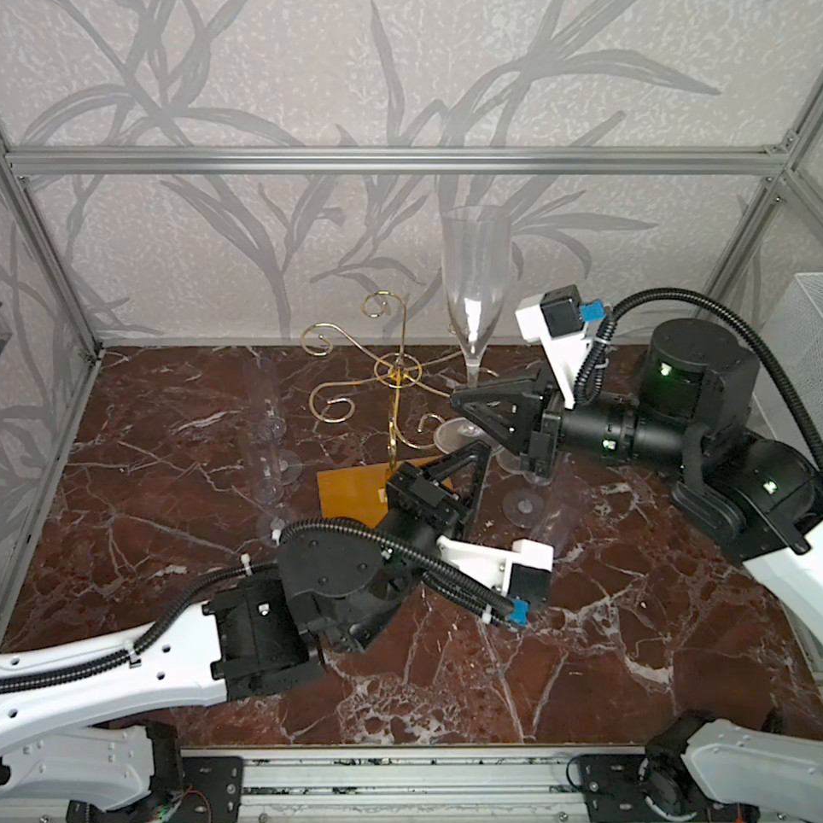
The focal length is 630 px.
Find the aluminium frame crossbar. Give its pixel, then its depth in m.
(748, 159), 0.960 m
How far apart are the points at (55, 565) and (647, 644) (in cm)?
86.4
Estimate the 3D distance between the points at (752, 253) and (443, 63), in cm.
63.4
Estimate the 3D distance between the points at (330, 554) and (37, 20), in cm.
83.9
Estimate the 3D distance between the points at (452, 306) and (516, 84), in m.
0.553
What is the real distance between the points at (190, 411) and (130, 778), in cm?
63.1
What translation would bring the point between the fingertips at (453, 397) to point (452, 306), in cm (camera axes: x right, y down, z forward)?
-0.8, -7.7, -5.1
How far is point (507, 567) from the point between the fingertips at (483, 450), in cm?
11.7
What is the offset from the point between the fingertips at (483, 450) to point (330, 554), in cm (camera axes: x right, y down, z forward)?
-13.1, 5.7, -14.9
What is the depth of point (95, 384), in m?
1.177
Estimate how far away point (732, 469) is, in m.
0.448
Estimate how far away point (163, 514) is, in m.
1.002
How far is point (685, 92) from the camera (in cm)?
91.9
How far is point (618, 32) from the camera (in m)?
0.851
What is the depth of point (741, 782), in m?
0.588
